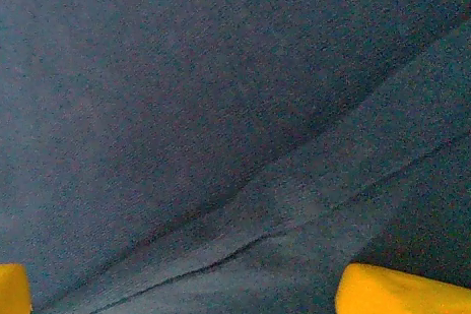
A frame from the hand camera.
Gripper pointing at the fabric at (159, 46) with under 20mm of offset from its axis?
no

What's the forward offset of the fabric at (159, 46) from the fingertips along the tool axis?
approx. 2.8cm

